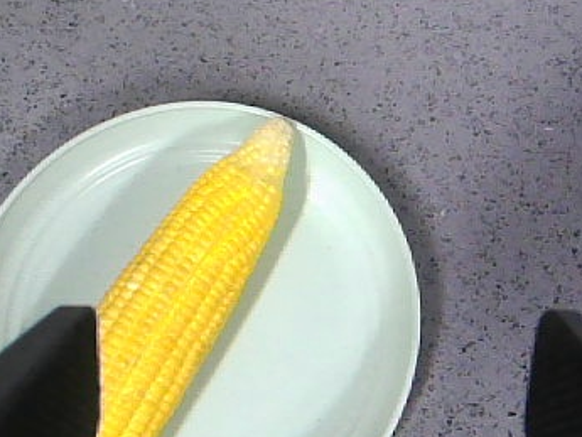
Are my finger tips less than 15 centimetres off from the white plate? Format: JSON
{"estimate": false}
